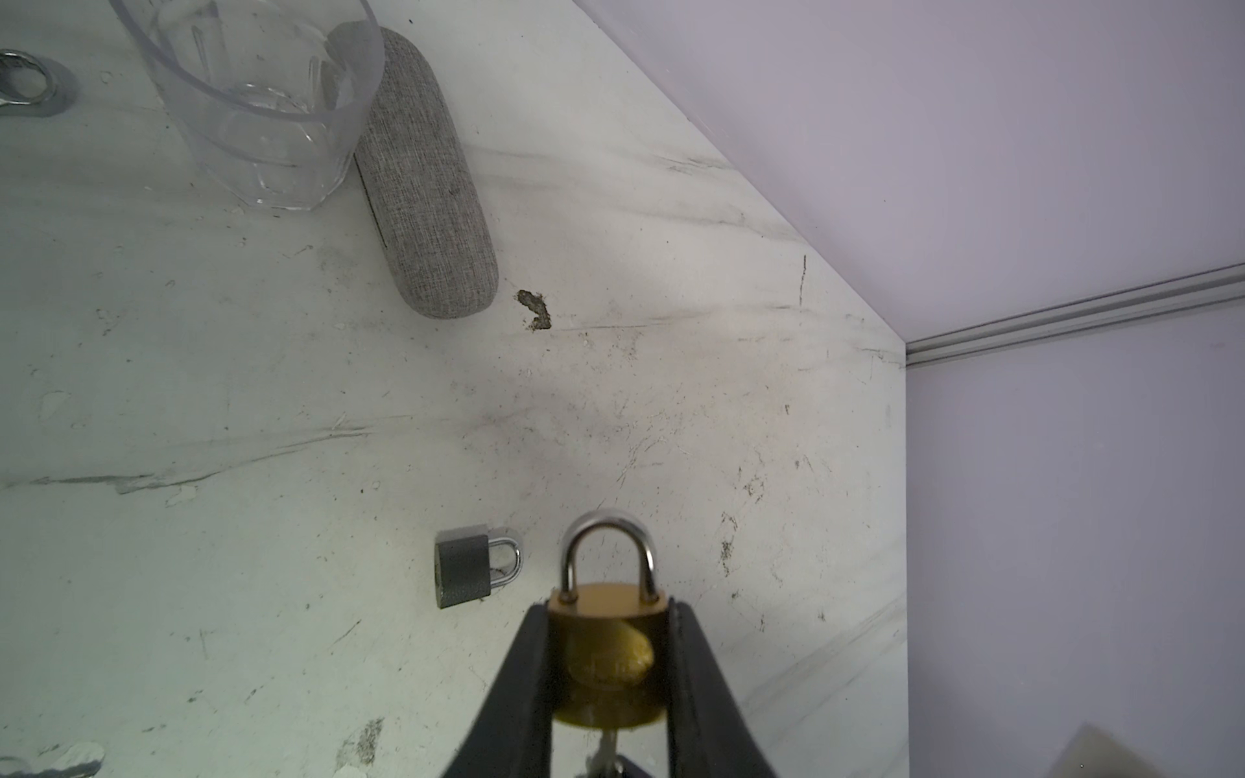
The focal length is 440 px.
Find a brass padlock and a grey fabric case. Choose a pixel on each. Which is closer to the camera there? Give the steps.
Brass padlock: at (607, 620), depth ≈ 8.1 cm
Grey fabric case: at (408, 155), depth ≈ 24.2 cm
Comparison: 8.1 < 24.2
Answer: brass padlock
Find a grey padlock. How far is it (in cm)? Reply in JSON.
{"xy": [469, 579], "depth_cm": 24.6}
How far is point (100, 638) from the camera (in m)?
0.174
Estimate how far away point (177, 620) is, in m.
0.187
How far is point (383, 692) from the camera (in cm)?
22.4
